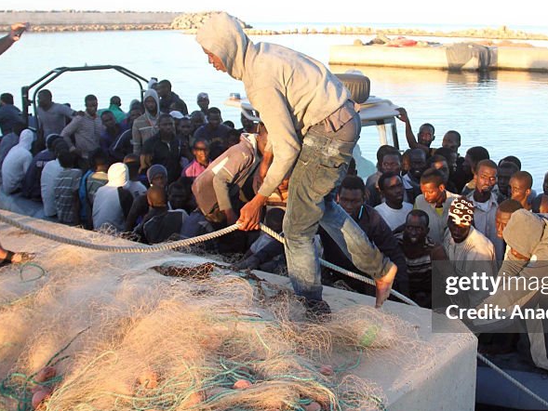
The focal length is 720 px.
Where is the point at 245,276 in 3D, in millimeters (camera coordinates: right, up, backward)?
(-175, -440, -4478)

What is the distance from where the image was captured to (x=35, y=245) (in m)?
5.49

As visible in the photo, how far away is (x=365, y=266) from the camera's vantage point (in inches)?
158

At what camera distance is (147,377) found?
3077 mm

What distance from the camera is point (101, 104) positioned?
24.6 m

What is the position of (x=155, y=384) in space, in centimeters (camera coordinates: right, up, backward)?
(-49, -74, -304)

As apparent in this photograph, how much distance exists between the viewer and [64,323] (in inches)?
149

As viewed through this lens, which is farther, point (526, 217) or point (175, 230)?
point (175, 230)

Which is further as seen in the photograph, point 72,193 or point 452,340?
point 72,193

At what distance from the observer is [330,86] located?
3.66m

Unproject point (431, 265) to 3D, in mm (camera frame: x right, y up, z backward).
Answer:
(1194, -456, -5362)

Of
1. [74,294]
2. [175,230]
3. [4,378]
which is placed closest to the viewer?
[4,378]

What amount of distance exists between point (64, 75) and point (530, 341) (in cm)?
3171

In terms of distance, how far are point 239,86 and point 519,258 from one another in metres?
30.6

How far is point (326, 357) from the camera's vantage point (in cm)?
359

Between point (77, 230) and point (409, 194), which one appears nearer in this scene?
point (77, 230)

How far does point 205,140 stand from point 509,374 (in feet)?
13.4

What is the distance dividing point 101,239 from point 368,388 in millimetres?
2856

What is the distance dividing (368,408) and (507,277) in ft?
5.81

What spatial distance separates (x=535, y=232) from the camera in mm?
4298

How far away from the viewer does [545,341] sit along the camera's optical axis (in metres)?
4.63

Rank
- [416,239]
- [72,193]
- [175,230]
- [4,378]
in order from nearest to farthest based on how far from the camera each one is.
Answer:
[4,378]
[416,239]
[175,230]
[72,193]

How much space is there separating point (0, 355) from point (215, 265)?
1542mm
